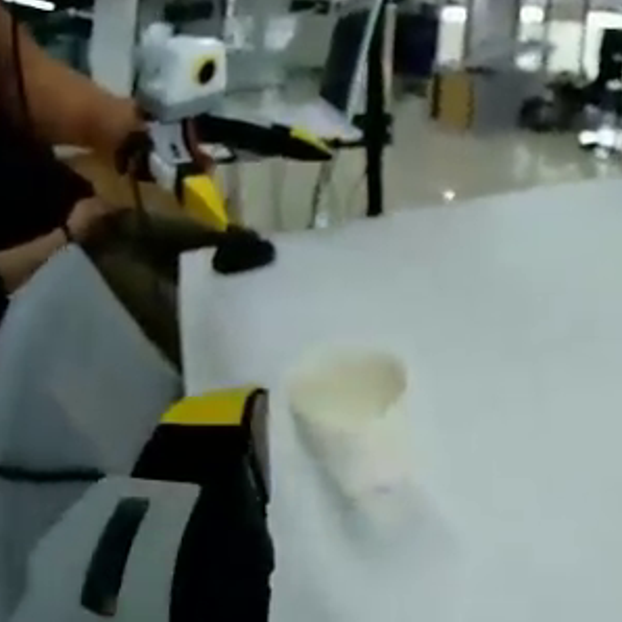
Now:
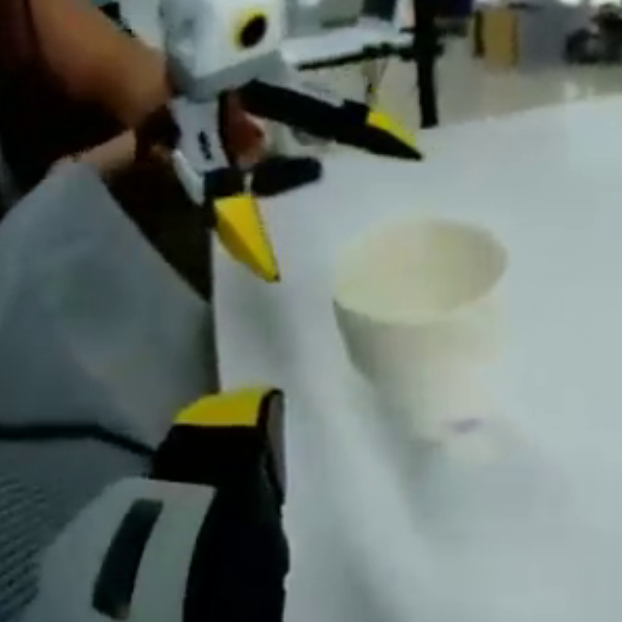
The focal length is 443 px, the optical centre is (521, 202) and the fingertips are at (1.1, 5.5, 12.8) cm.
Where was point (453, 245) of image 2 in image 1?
[379, 371]
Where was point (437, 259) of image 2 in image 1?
[366, 372]
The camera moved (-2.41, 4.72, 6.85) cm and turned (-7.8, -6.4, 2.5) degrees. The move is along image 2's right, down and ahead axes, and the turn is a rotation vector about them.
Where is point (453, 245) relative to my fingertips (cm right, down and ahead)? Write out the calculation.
Same point in image 1: (379, 371)
Lens distortion: too large to triangulate
Estimated depth ~ 18.3 cm
Right of the camera = (x - centre x) * depth / focal length = (453 - 521) * 18.3 / 443 = -2.8 cm
Down from the camera = (y - centre y) * depth / focal length = (245 - 202) * 18.3 / 443 = 1.8 cm
Offset = (right, down, depth) - fingertips = (-2.8, 1.8, 18.3) - (1.1, 5.5, 12.8) = (-3.9, -3.7, 5.5) cm
Between the fingers? no
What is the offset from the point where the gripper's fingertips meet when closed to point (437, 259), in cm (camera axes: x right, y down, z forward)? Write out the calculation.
Same point in image 1: (366, 372)
Lens distortion: too large to triangulate
Estimated depth ~ 18.4 cm
Right of the camera = (x - centre x) * depth / focal length = (437 - 521) * 18.4 / 443 = -3.5 cm
Down from the camera = (y - centre y) * depth / focal length = (259 - 202) * 18.4 / 443 = 2.4 cm
Offset = (right, down, depth) - fingertips = (-3.5, 2.4, 18.4) - (1.1, 5.5, 12.8) = (-4.6, -3.1, 5.6) cm
Between the fingers? no
